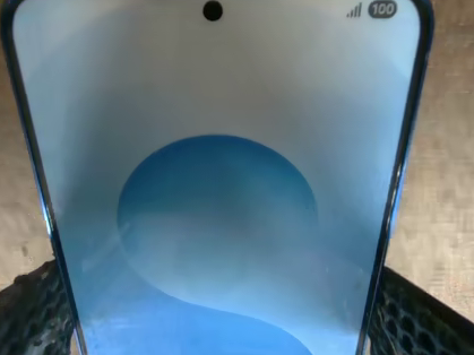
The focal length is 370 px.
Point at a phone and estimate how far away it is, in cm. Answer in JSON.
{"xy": [218, 92], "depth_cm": 6.6}
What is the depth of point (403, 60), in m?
0.063
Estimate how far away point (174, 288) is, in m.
0.085
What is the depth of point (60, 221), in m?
0.078
